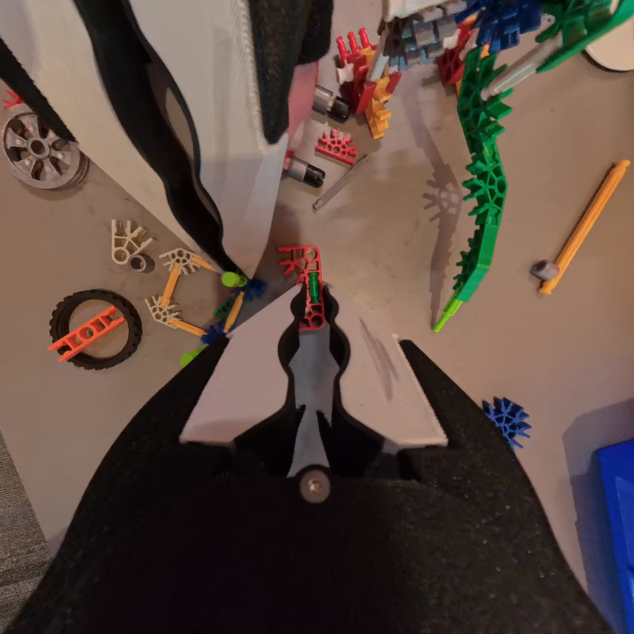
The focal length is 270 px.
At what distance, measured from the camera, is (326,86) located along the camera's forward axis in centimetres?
14.6

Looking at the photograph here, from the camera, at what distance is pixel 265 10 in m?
0.050

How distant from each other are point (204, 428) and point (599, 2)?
14.5 cm

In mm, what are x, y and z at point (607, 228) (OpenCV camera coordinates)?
(178, -54, 163)

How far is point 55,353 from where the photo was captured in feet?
0.501

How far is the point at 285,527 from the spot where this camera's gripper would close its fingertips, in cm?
11.8

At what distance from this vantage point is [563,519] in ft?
0.601

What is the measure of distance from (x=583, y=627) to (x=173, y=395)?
90 millimetres

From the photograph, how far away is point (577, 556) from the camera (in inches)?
7.36

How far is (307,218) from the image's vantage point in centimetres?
15.3

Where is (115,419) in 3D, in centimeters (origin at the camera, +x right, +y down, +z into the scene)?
(-12.0, 6.1, 15.9)

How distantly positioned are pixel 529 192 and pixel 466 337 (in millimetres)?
93

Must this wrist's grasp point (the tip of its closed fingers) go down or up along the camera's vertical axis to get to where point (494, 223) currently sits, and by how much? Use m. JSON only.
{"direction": "up", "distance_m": 0.030}

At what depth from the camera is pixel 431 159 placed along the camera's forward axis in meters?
0.153

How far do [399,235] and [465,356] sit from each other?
0.086 metres

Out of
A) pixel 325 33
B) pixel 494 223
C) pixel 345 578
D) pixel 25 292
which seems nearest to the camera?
pixel 345 578

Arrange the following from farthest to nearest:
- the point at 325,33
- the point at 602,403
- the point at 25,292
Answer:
the point at 602,403 → the point at 25,292 → the point at 325,33

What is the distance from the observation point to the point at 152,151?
0.263 ft

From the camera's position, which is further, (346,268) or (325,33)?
(346,268)

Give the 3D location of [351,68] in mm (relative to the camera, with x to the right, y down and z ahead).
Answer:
(17, -121, 130)

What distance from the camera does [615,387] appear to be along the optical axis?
0.572 feet

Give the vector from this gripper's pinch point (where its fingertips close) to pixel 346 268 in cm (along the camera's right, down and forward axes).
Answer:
(1.7, -1.4, 0.5)

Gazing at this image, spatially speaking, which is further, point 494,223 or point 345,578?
point 494,223

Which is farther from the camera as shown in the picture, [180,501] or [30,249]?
[30,249]

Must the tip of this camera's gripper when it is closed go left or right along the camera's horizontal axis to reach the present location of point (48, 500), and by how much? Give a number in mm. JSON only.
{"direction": "left", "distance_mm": 163}

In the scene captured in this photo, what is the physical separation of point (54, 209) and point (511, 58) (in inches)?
10.49

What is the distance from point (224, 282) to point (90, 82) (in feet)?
0.213
